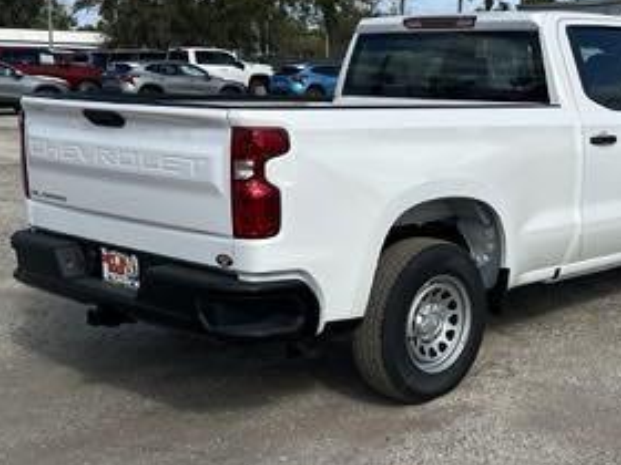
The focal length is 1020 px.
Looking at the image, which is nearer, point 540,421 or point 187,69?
point 540,421

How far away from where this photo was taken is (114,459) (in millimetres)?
4323

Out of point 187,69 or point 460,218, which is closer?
point 460,218

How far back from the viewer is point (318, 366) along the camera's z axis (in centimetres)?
544

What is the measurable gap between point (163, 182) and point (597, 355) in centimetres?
271

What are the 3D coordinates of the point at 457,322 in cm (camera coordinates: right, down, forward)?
(73, 44, 494)

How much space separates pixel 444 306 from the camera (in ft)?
16.0

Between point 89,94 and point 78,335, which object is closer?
point 89,94

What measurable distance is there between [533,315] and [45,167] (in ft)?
10.2

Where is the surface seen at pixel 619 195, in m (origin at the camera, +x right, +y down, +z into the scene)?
(1.78, -0.21, 5.71)

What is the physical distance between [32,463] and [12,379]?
3.86 feet

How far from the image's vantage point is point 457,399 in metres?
4.91

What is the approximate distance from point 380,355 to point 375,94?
2235mm

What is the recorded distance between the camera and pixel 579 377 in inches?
205

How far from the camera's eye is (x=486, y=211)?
4.97 m

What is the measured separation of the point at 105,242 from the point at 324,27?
142 feet

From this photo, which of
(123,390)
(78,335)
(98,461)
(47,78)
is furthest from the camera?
(47,78)

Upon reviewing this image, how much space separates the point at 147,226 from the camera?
449 cm

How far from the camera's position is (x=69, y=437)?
15.0 feet

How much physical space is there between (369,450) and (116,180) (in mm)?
1628

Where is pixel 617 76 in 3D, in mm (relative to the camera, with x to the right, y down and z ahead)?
(1798, -918, 5810)

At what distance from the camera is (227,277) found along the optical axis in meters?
4.10

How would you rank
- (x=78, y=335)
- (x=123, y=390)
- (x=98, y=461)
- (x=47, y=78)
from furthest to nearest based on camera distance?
1. (x=47, y=78)
2. (x=78, y=335)
3. (x=123, y=390)
4. (x=98, y=461)
